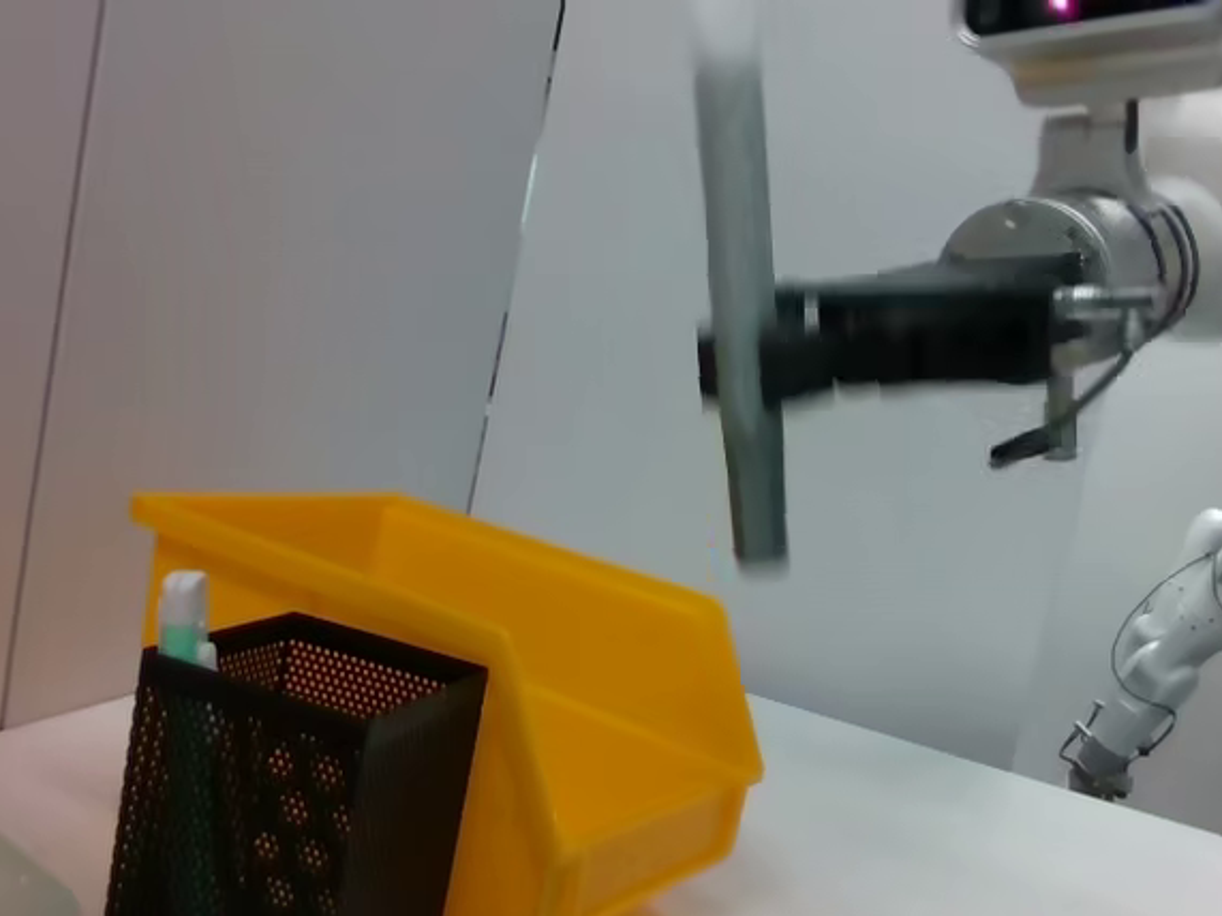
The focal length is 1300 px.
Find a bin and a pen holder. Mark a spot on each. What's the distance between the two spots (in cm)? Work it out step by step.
Bin: at (617, 765), depth ≈ 52.5 cm
Pen holder: at (294, 797), depth ≈ 34.0 cm
Offset across the image ≈ 8.2 cm
Depth offset = 52.5 − 34.0 = 18.5 cm
Total distance = √(offset across the image² + depth offset²) = √(8.2² + 18.5²) = 20.2 cm
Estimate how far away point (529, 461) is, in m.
0.90
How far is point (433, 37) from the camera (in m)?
0.73
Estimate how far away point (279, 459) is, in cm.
68.7
